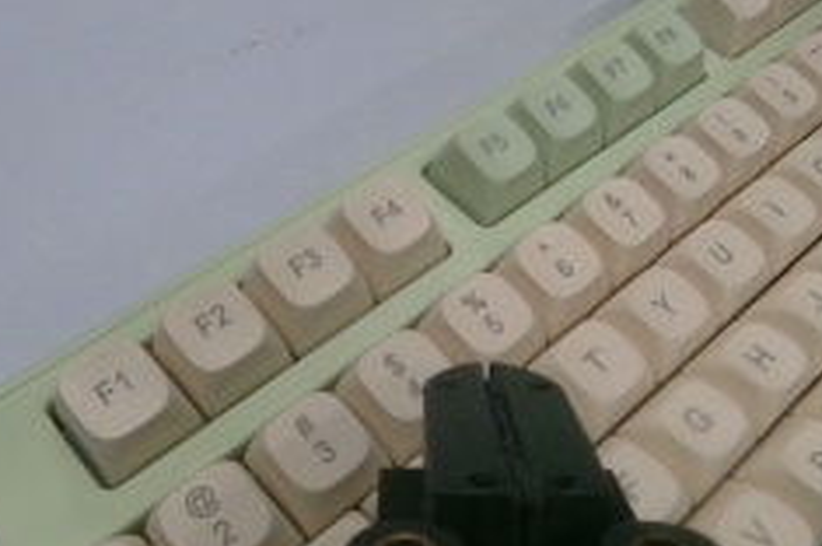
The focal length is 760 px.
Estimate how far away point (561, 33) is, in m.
0.236
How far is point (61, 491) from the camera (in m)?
0.120
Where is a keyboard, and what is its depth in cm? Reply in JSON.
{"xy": [778, 218], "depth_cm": 15.4}
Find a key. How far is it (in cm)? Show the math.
Pixel: (124, 411)
Opposite edges: (88, 359), (156, 457)
Size in the image = √((156 - 88)² + (457 - 359)²) = 119 px
Actual size ≈ 1.9 cm
Distance = focal length · actual size / size in the image = 760 · 1.9 / 119 = 12.1 cm
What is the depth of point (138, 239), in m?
0.186
